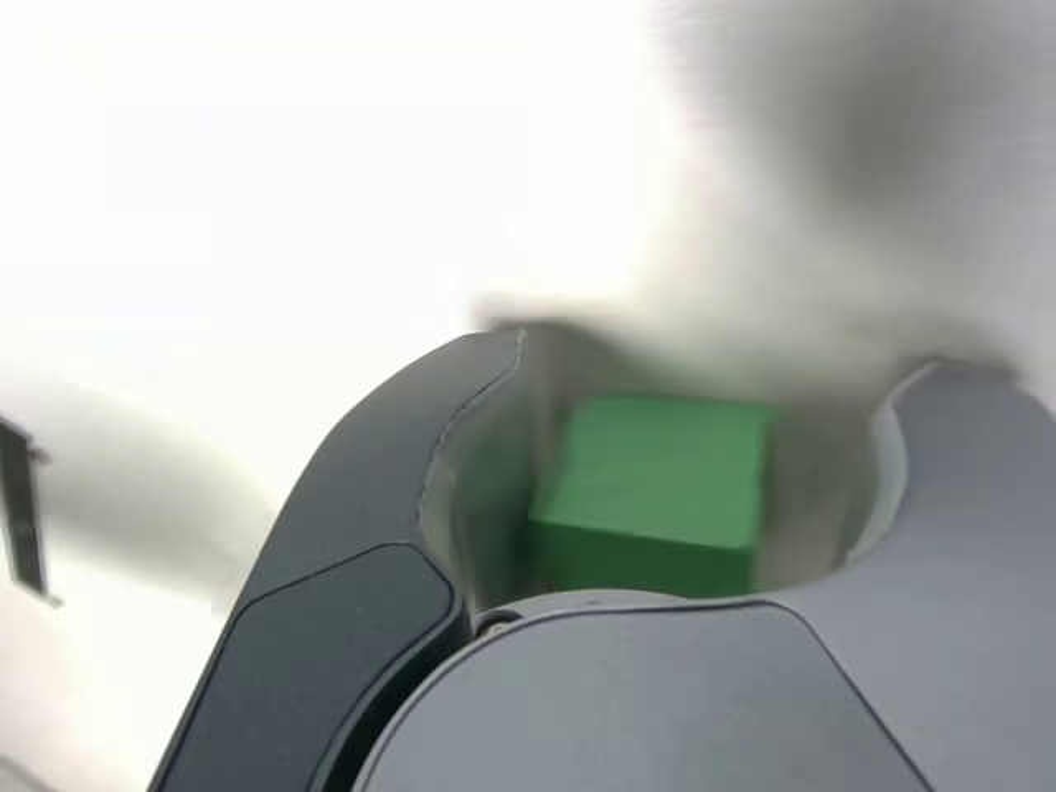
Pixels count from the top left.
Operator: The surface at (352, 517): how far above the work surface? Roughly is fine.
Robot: 7 cm
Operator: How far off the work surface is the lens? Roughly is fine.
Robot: 12 cm
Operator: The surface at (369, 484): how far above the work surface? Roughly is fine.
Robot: 7 cm
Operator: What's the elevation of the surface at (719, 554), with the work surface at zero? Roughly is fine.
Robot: 4 cm
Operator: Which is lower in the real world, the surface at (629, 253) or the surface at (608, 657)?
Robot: the surface at (629, 253)
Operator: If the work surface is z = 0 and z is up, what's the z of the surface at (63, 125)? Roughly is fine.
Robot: 0 cm
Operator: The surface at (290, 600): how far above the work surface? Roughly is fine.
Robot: 8 cm
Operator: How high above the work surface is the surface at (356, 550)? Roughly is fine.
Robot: 8 cm
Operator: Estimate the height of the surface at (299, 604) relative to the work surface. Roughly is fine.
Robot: 8 cm
